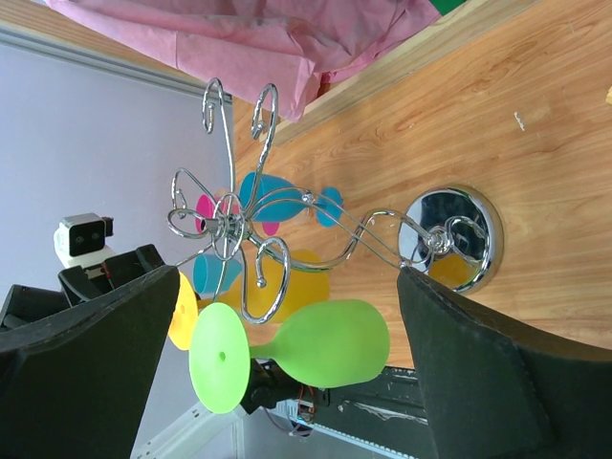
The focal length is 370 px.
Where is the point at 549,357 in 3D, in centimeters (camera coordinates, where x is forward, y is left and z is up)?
(6.1, -4.1, -2.2)

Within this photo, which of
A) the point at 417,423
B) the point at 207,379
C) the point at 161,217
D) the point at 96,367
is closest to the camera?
the point at 96,367

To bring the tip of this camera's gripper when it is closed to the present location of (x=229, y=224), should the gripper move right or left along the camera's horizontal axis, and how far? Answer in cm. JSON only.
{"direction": "left", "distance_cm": 5.4}

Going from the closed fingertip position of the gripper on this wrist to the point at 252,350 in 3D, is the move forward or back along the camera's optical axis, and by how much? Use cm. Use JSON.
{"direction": "forward", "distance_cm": 13.9}

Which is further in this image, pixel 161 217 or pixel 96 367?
pixel 161 217

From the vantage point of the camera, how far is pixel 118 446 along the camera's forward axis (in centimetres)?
10.1

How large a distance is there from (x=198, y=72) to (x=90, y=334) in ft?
1.374

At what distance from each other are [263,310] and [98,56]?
858 mm

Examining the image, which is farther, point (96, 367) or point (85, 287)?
point (85, 287)

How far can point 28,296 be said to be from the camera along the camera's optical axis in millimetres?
418

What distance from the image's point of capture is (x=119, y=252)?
87.7 cm

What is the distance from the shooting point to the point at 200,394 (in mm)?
272

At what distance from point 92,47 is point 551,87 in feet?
2.201

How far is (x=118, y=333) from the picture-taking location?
10.1 centimetres

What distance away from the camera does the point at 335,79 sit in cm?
68.7

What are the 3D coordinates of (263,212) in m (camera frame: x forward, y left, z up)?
(0.589, 0.063, 0.022)

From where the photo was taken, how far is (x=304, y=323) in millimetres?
317

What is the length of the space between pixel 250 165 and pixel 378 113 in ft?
1.435

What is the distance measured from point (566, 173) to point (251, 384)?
556 mm

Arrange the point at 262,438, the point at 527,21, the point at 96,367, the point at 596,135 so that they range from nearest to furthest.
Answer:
the point at 96,367
the point at 596,135
the point at 527,21
the point at 262,438

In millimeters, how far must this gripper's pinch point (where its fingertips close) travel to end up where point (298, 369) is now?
188

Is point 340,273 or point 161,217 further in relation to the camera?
point 161,217

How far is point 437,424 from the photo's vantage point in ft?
0.355

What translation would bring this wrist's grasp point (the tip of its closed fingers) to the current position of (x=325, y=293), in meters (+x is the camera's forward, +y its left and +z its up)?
(0.298, -0.033, -0.060)

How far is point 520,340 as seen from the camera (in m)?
0.076

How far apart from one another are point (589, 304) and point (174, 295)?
16.01 inches

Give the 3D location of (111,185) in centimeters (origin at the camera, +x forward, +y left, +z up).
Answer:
(89.6, 46.5, 10.2)
